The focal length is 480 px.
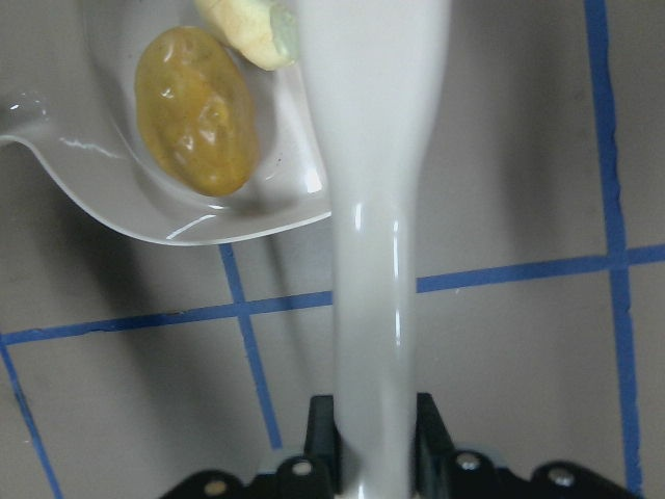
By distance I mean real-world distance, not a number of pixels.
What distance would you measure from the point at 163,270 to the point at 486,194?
231mm

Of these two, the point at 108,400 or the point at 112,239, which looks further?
the point at 108,400

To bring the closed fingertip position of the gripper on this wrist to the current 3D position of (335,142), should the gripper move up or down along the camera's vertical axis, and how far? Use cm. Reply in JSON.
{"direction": "up", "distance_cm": 8.6}

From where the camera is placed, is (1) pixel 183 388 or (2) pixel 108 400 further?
(2) pixel 108 400

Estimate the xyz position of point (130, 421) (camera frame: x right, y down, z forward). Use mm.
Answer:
(-170, 142, 402)

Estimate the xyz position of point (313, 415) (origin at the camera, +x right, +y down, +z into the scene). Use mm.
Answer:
(-6, 49, 143)

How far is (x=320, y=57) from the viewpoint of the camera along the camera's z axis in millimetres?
120

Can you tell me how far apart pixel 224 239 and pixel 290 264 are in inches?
1.85

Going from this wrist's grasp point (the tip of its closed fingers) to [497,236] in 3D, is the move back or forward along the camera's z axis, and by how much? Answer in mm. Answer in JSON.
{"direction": "forward", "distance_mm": 125}

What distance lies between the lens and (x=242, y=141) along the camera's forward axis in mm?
273

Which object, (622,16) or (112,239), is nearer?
(622,16)

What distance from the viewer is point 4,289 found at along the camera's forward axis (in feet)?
1.312

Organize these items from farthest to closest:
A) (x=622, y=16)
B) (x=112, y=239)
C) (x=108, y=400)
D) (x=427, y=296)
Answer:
(x=108, y=400) > (x=112, y=239) > (x=427, y=296) > (x=622, y=16)

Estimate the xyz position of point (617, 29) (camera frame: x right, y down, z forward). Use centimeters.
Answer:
(14.4, -11.2, 24.3)

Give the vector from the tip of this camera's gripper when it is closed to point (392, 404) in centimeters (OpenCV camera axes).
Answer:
(0.3, -1.7, -3.3)

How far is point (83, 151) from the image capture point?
33.6 cm

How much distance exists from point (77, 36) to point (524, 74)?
0.284m

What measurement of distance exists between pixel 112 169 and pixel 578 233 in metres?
0.305

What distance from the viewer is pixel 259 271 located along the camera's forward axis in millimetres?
333

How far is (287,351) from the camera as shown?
0.344 metres

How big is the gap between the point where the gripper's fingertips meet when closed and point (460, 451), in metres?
0.047

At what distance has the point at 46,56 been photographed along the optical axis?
1.086 ft

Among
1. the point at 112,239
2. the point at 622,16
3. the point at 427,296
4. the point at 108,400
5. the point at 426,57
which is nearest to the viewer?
the point at 426,57

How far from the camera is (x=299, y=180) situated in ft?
1.002

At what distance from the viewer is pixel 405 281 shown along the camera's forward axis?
0.126 m

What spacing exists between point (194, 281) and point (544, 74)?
259 mm

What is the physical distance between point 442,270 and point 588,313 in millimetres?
88
